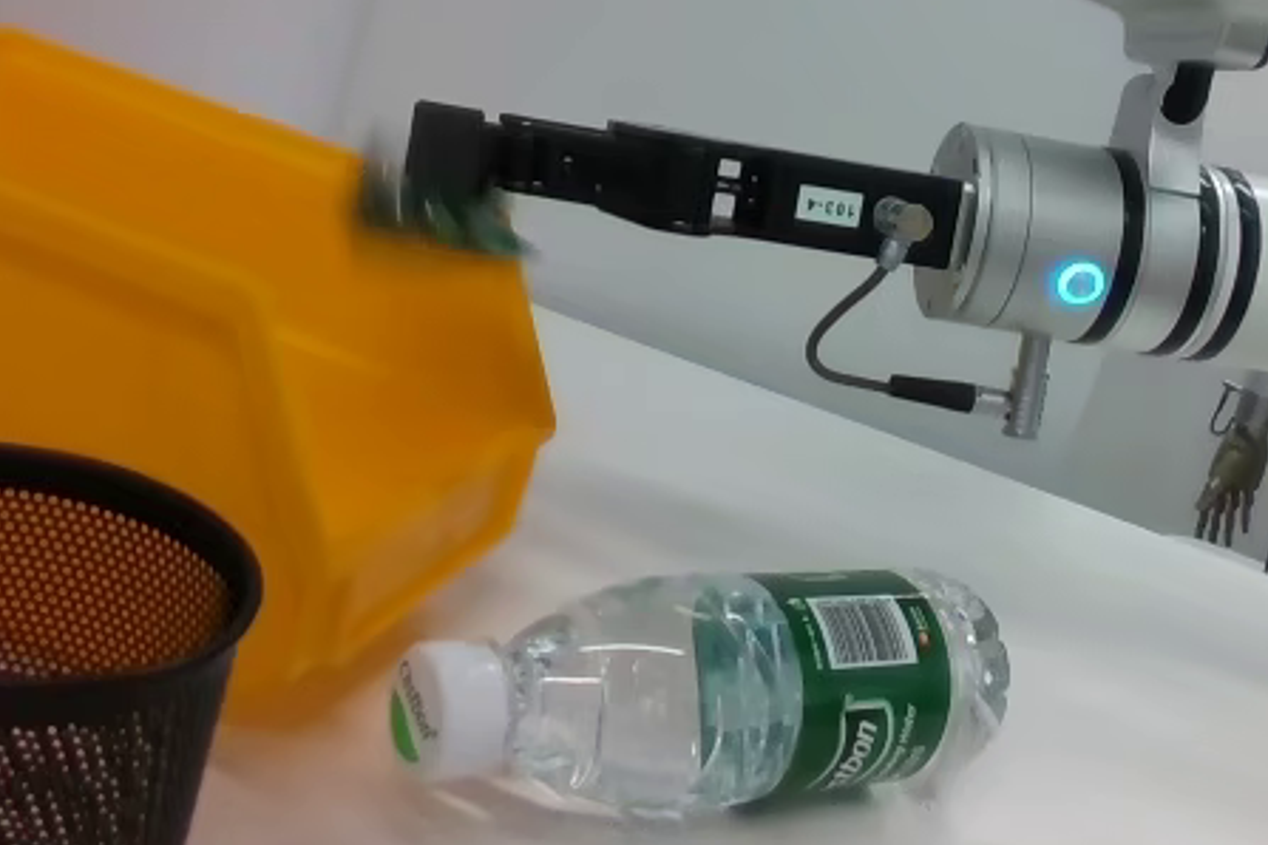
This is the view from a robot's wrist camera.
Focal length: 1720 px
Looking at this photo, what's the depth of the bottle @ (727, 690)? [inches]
About 17.3 in
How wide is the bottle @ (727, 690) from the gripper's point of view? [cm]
About 6.2 cm
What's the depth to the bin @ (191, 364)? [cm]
About 40.9 cm
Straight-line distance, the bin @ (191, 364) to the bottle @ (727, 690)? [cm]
About 15.5 cm
